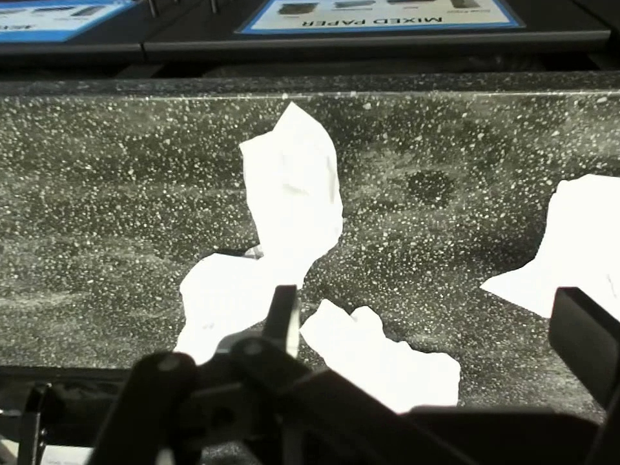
- larger camera distance the spot at (343, 356) or the spot at (22, 367): spot at (22, 367)
- lens-to-spot at (402, 362) distance (meters): 0.431
- the spot at (92, 186) camera distance (meters): 0.385
- farther object (the spot at (467, 210) | the spot at (582, 310)): spot at (467, 210)
- the spot at (395, 59) camera depth (meters): 0.467
